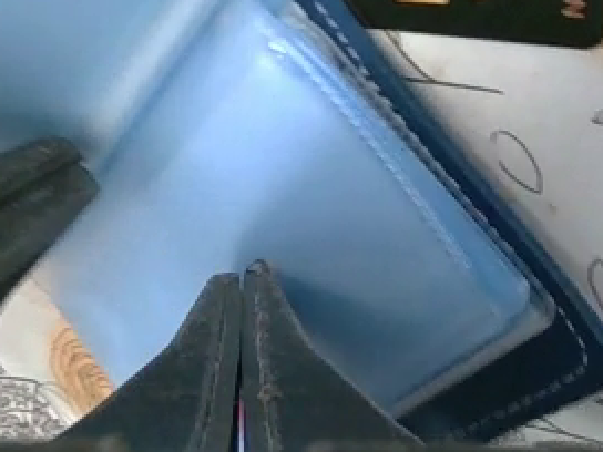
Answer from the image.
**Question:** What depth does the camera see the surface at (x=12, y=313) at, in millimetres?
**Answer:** about 226 mm

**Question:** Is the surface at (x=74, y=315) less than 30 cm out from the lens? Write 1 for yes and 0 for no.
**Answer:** 1

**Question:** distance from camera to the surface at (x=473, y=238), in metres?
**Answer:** about 0.132 m

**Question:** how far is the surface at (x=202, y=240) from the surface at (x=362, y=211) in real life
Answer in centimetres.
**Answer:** about 3.5 cm

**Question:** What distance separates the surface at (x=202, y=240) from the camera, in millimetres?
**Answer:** about 159 mm

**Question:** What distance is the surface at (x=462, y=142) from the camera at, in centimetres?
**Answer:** about 13.3 cm

